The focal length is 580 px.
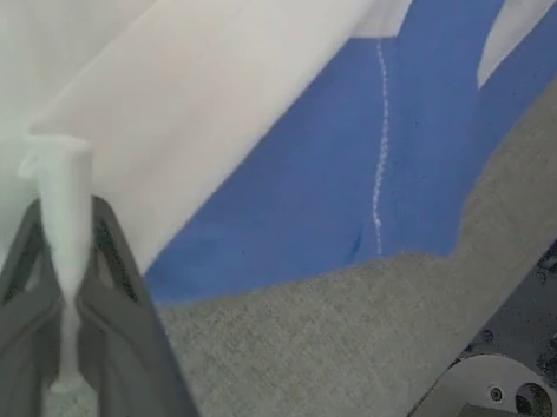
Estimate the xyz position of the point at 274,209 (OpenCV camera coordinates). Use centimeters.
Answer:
(-0.1, 0.0, 15.7)

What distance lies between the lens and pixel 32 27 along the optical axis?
116 mm

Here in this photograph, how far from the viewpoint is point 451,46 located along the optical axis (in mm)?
174

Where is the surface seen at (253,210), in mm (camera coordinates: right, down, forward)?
(-7, 0, 154)

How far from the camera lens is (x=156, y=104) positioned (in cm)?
13.0

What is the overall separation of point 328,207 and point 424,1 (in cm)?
6.3

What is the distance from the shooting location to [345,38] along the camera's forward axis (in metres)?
0.155

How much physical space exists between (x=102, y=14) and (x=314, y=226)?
3.06 inches

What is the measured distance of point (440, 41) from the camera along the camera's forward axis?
0.173 meters

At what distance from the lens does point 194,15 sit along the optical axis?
5.30 inches

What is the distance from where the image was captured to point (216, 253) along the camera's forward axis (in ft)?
0.488

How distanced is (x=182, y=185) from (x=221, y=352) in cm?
5.6

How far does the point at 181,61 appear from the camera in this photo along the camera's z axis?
0.133 m

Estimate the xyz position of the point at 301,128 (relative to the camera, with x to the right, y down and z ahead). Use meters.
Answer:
(0.006, -0.020, 0.157)

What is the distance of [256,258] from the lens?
155mm
